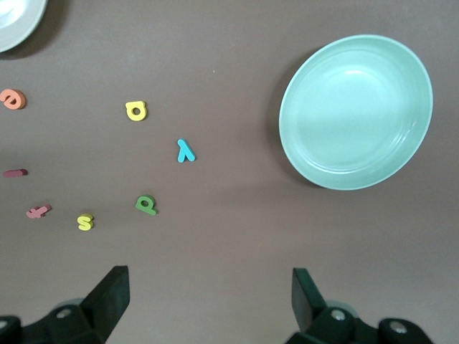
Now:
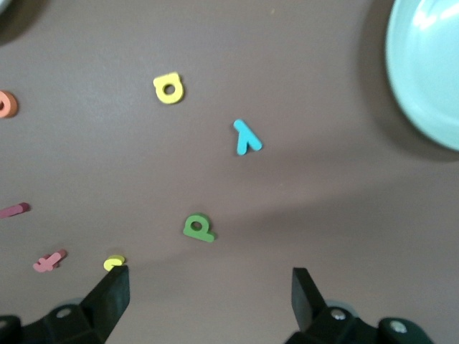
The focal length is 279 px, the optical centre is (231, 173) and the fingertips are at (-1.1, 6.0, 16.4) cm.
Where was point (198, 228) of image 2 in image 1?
[146, 205]
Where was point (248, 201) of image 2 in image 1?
[182, 192]
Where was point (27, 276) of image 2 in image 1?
[21, 219]
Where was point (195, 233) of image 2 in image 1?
[143, 208]
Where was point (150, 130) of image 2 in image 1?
[120, 135]
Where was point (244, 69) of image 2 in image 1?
[190, 105]
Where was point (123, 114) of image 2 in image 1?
[102, 120]
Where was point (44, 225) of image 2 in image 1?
[36, 186]
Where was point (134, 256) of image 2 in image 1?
[99, 216]
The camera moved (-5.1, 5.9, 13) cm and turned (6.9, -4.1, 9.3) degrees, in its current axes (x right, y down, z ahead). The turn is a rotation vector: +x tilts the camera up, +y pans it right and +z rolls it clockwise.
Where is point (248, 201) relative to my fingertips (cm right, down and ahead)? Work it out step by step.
Same point in image 1: (182, 192)
Lens distortion: small
Without the rotation = (182, 192) rotated by (-6.9, 4.1, -9.3) degrees = (208, 232)
Shift in x = 208 - 248 = -40 px
Pixels from centre = 208 - 231 = -23 px
Depth = (focal length · move right - pixels from centre · move ahead) / shift = (279 · (-5.1) - (-23) · 13) / (-40) = (-1422.9 - (-299)) / (-40) = -1123.9 / (-40) = 28.1 cm
Right of the camera = (x - centre x) · depth / focal length = (248 - 231) · 28.1 / 279 = 1.7 cm
Down from the camera = (y - centre y) · depth / focal length = (201 - 173) · 28.1 / 279 = 2.8 cm
From the fingertips = (right, down, depth) - fingertips = (1.7, 2.8, 28.1) - (-1.1, 6.0, 16.4) = (2.8, -3.2, 11.7) cm
Between the fingers? no
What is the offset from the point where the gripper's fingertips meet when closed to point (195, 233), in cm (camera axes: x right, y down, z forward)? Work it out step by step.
Same point in image 1: (143, 208)
Lens distortion: small
Without the rotation = (143, 208) rotated by (-6.9, 4.1, -9.3) degrees = (172, 254)
Shift in x = 172 - 195 = -23 px
Pixels from centre = 172 - 231 = -59 px
Depth = (focal length · move right - pixels from centre · move ahead) / shift = (279 · (-5.1) - (-59) · 13) / (-23) = (-1422.9 - (-767)) / (-23) = -655.9 / (-23) = 28.5 cm
Right of the camera = (x - centre x) · depth / focal length = (195 - 231) · 28.5 / 279 = -3.7 cm
Down from the camera = (y - centre y) · depth / focal length = (233 - 173) · 28.5 / 279 = 6.1 cm
From the fingertips = (right, down, depth) - fingertips = (-3.7, 6.1, 28.5) - (-1.1, 6.0, 16.4) = (-2.6, 0.1, 12.1) cm
Between the fingers? no
